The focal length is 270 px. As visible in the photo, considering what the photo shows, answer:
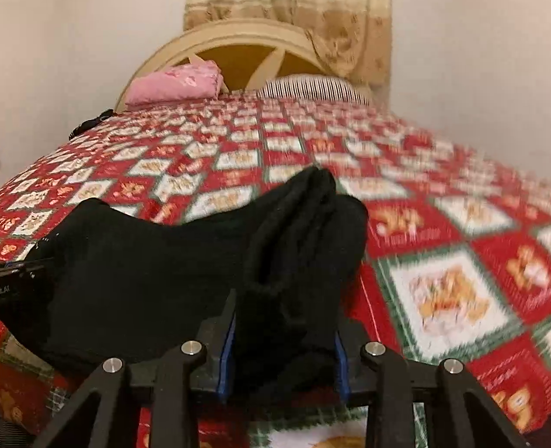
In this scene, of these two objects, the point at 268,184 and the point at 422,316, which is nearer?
the point at 422,316

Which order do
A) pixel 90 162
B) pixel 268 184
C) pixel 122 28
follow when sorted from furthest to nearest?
pixel 122 28 → pixel 90 162 → pixel 268 184

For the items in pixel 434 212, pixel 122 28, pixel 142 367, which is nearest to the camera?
pixel 142 367

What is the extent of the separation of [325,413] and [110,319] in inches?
5.18

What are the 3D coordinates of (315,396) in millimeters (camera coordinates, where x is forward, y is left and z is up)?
(119, -21, -91)

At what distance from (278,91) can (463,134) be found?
1.356 metres

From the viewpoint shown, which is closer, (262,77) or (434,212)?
(434,212)

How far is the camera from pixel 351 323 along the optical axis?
90mm

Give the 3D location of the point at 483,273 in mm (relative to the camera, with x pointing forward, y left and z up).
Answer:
(156, -158, -38)

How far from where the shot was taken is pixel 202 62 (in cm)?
153.9

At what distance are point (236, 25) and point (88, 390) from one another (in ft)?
6.514

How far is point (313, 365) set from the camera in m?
0.091

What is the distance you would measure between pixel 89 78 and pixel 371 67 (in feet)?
7.178

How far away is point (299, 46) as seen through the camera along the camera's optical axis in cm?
153.3

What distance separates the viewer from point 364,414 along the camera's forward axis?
0.351 feet

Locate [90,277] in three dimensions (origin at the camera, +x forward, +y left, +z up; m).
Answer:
(0.154, 0.131, -0.038)

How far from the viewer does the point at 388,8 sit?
1.354 metres

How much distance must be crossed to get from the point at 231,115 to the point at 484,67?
1667mm

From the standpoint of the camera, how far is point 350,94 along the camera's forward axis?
139.0 cm

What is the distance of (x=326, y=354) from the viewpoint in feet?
0.302

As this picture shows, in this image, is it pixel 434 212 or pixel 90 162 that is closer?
pixel 434 212

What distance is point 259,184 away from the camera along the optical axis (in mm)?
367

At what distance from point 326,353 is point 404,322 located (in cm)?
8.1
